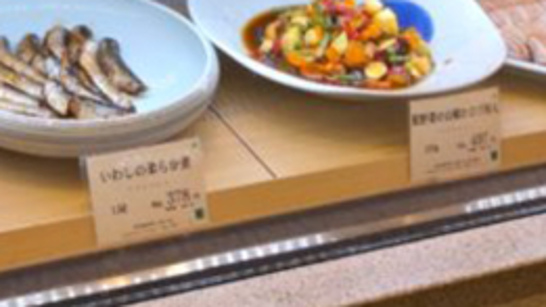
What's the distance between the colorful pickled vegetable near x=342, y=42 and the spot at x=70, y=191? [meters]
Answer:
Close to 0.34 metres.
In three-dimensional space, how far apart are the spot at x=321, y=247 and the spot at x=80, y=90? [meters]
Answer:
It comes to 0.28 metres.
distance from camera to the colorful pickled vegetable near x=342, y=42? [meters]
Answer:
Somewhere near 1.58 metres.
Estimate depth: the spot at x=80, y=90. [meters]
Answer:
Somewhere near 1.48 metres.
